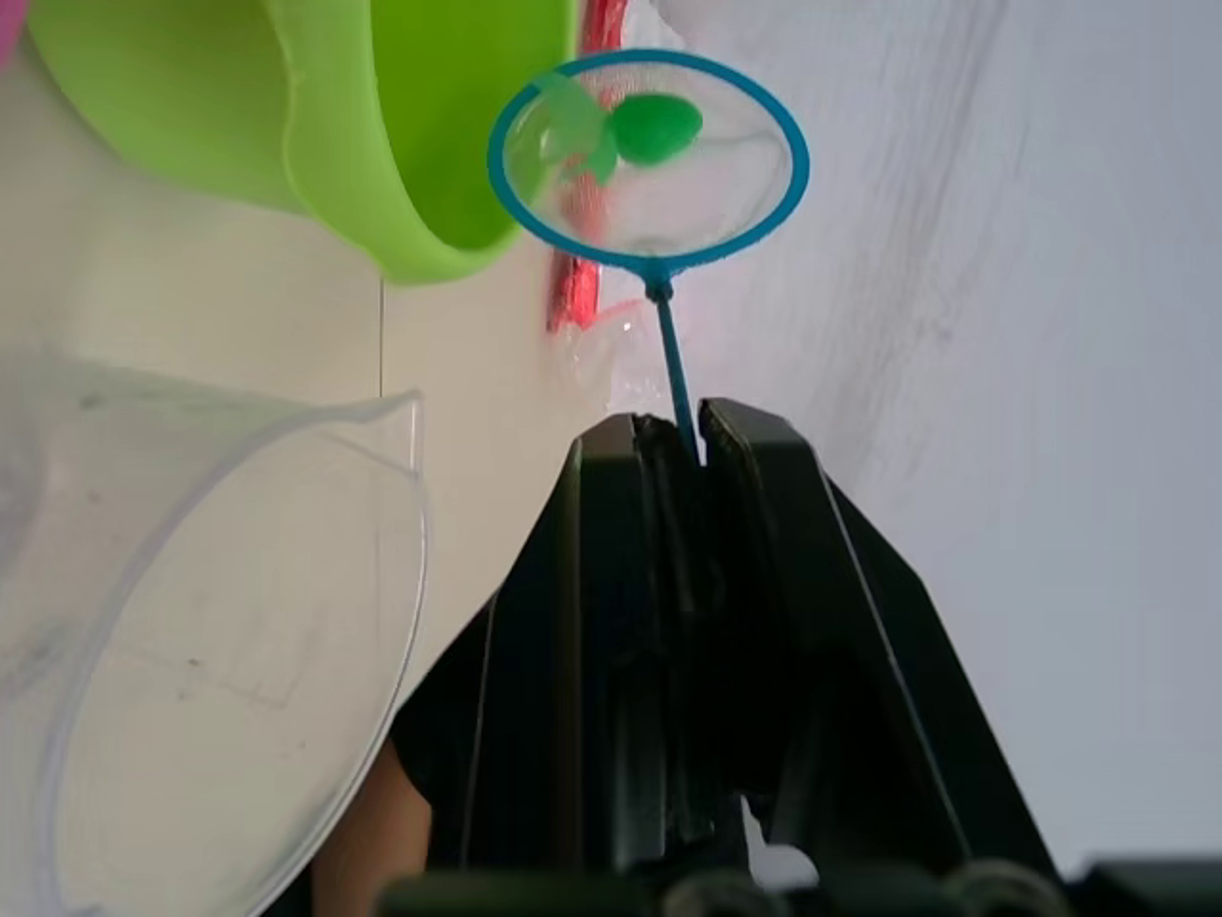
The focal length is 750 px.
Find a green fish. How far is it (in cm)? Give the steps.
Pixel: (655, 128)
Edge pixels: (548, 123), (684, 148)
Apparent span = √((684 − 548)² + (148 − 123)²) = 138 px
True span ≈ 3.3 cm
Depth = focal length × true span ÷ apparent span = 750 × 3.3 ÷ 138 = 17.9 cm
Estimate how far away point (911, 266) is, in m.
0.69
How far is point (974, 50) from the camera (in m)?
0.62
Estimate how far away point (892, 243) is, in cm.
69.3
